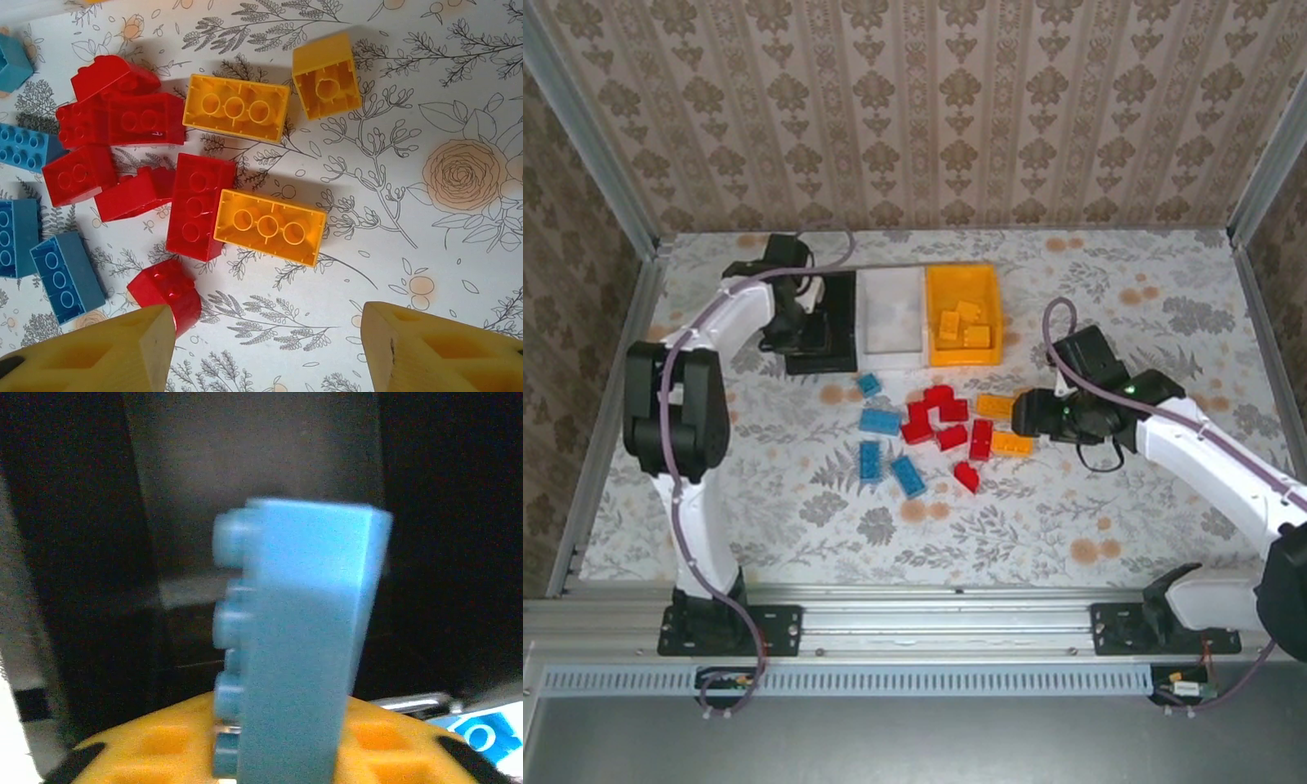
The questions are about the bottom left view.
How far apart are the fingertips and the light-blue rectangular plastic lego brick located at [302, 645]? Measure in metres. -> About 0.049 metres
